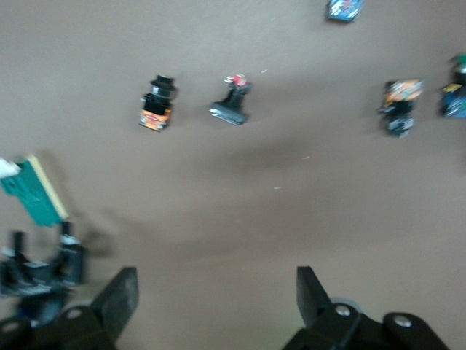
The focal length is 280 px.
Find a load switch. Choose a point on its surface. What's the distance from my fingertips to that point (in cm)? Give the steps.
Where the fingertips would meet: pixel (216, 279), depth ≈ 16.4 cm
Load switch: pixel (33, 192), depth ≈ 46.9 cm
Forward = object depth − fingertip depth = 46.9 − 16.4 = 30.5 cm
Right of the fingertips ≈ -32.8 cm
Down from the fingertips ≈ -3.3 cm
Total distance = √(forward² + right² + down²) = √(30.5² + (-32.8)² + (-3.3)²) = 44.9 cm
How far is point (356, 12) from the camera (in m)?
0.340
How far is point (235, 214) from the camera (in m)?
0.496
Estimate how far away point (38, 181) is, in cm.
47.5
